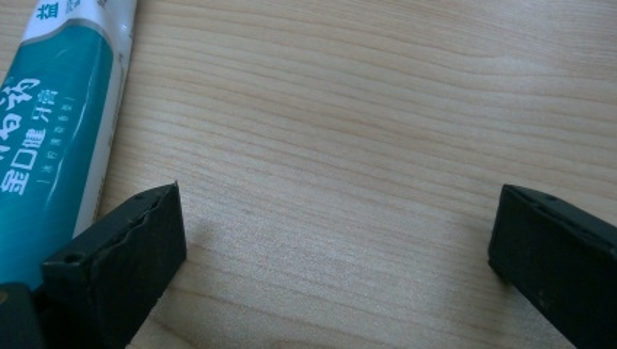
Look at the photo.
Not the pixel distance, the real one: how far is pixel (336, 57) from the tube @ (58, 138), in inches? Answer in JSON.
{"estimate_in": 4.0}
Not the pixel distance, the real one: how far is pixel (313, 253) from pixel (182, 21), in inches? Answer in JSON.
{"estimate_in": 4.8}
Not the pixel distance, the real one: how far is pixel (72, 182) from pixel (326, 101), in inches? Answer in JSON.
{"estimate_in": 3.4}
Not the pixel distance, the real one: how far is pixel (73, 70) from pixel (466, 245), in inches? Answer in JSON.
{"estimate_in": 5.4}
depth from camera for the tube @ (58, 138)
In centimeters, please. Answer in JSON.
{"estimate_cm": 8.9}
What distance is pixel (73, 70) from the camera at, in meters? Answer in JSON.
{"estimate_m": 0.102}
